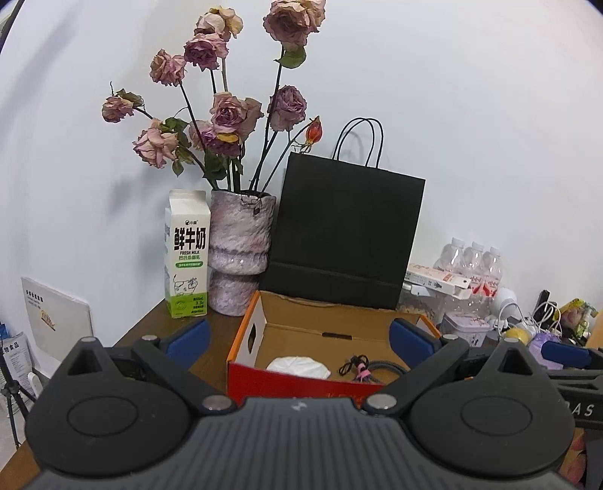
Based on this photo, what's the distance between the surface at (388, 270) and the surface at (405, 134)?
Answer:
0.310 metres
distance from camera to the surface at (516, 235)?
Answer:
0.595 metres
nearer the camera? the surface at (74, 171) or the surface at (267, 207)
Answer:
the surface at (267, 207)
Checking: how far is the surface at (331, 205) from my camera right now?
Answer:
0.494 metres
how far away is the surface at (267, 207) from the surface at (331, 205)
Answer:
0.117 metres
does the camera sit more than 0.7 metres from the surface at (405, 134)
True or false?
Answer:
false
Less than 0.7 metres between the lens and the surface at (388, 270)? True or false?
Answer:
true
